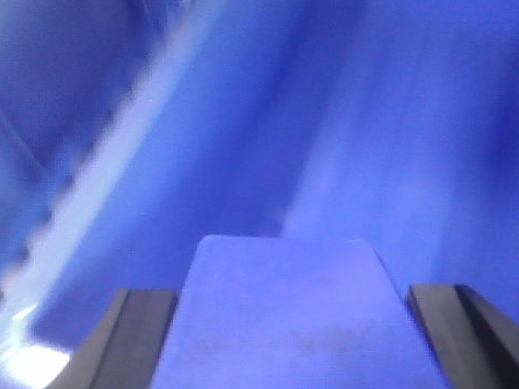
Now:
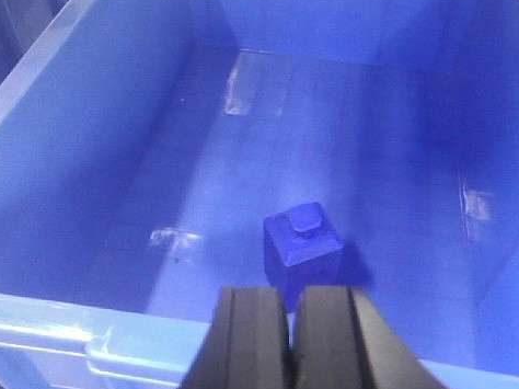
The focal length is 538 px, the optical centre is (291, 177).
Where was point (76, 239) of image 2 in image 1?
[191, 235]
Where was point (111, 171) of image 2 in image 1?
[227, 158]
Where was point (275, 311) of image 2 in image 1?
on the gripper
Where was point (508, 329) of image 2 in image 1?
out of view
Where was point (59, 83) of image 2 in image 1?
[190, 90]
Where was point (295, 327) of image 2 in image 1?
on the gripper
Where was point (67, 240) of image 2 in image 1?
[183, 239]
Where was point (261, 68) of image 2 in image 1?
[391, 31]
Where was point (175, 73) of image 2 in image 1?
[297, 33]
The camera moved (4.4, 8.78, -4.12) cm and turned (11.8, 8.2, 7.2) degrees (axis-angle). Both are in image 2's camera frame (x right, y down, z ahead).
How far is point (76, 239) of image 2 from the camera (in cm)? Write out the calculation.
Match in image 1: (191, 235)
Lens distortion: small
With the camera's turn undone = (191, 235) rotated by (-11.8, -8.2, -7.2) degrees = (118, 374)
Disparity in y = 374 − 239 = 135 px
Pixels from centre = 374 − 177 = 197 px
Depth = (focal length × move down − pixels from centre × move ahead) ÷ disparity = (538 × 8.78 − 197 × (-4.12)) ÷ 135 = (4723.64 − (-811.64)) ÷ 135 = 5535.28 ÷ 135 = 41.0 cm
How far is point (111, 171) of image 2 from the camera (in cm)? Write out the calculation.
Match in image 1: (227, 158)
Lens distortion: small
With the camera's turn undone = (227, 158) rotated by (-11.8, -8.2, -7.2) degrees = (150, 284)
Disparity in y = 284 − 171 = 113 px
Pixels from centre = 284 − 177 = 107 px
Depth = (focal length × move down − pixels from centre × move ahead) ÷ disparity = (538 × 8.78 − 107 × (-4.12)) ÷ 113 = (4723.64 − (-440.84)) ÷ 113 = 5164.48 ÷ 113 = 45.7 cm
